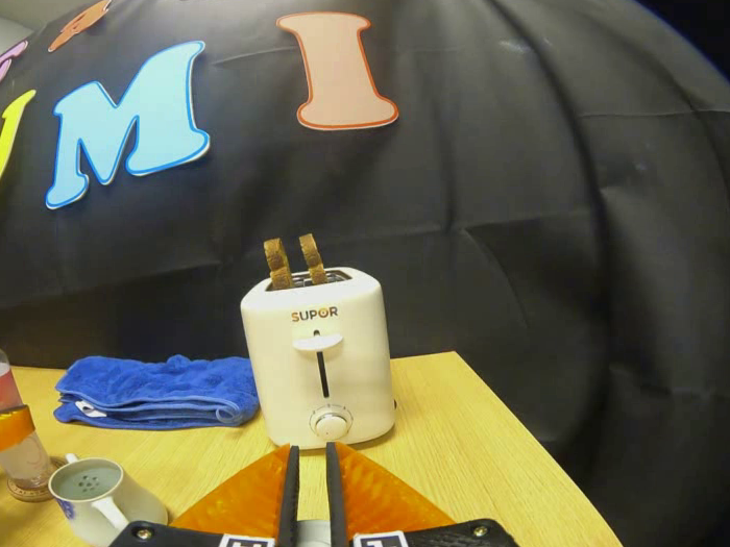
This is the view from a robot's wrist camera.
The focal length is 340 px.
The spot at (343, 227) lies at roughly 48.2 cm from the camera.
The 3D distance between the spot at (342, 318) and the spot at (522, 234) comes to 36.9 cm.
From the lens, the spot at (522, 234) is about 48.0 cm away.
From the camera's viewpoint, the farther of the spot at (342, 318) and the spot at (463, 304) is the spot at (463, 304).
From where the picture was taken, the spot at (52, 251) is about 40.1 cm away.
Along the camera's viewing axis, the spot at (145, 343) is 45.0 cm out.
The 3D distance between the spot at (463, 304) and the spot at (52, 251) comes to 72.0 cm.
